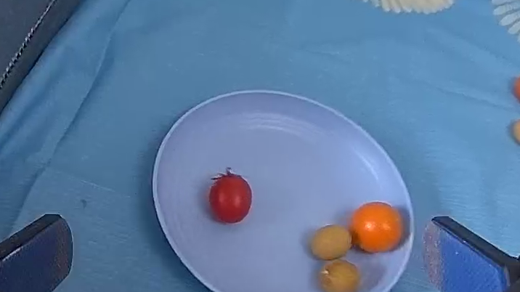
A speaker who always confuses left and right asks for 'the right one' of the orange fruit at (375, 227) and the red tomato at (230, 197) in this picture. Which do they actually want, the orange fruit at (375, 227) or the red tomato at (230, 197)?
the red tomato
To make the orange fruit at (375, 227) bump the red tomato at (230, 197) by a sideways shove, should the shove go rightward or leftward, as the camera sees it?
leftward
